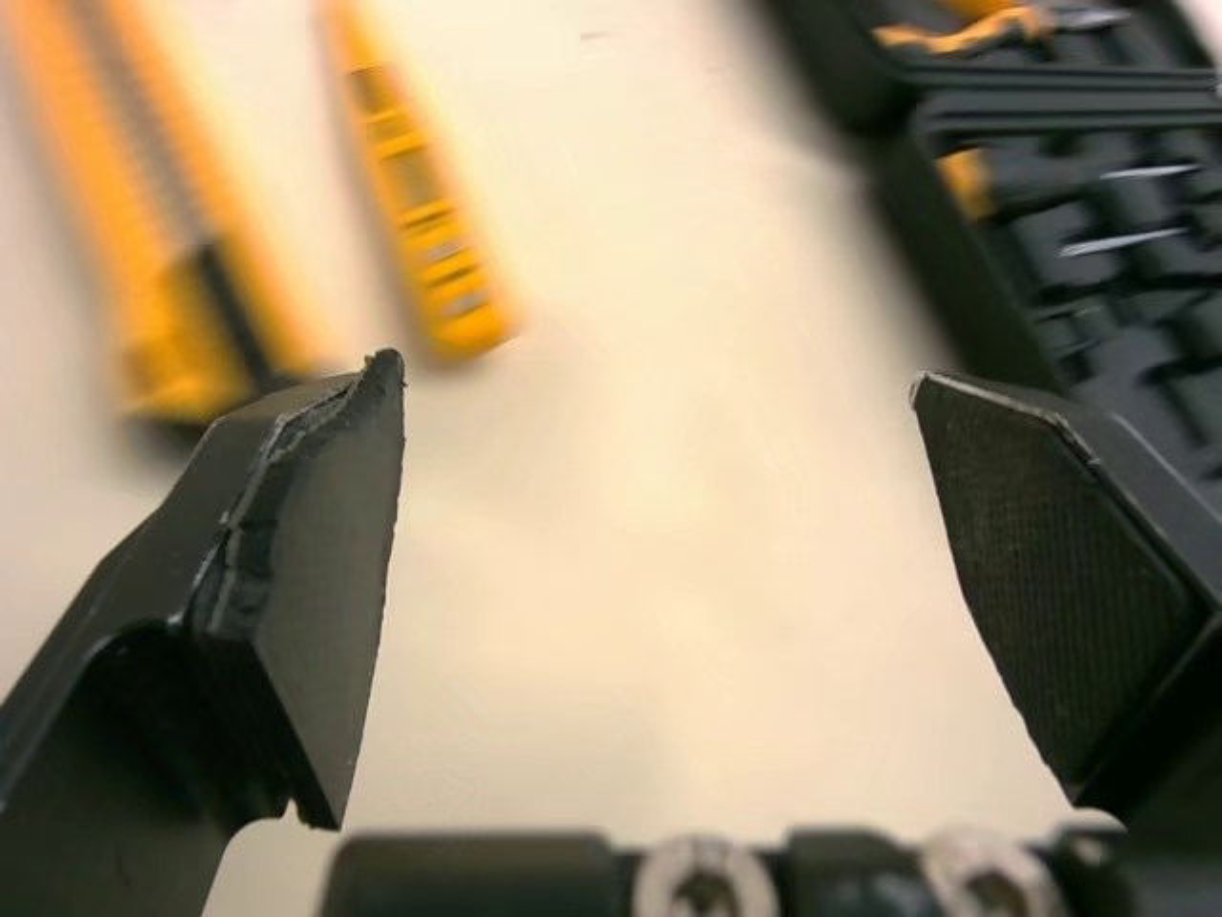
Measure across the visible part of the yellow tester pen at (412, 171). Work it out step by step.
Real size ~ 1.6 cm
Opposite edges: (372, 190), (439, 160)
Size in the image = sqrt((439 - 372)**2 + (190 - 160)**2) = 73 px
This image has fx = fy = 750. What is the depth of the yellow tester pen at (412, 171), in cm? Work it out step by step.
Distance = focal length * real size / size in the image = 750 * 1.6 / 73 = 16.4 cm
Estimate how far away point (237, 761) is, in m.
0.060
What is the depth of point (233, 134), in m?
0.158
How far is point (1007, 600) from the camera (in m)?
0.078
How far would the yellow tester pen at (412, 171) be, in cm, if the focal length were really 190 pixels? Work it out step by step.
Distance = focal length * real size / size in the image = 190 * 1.6 / 73 = 4.2 cm
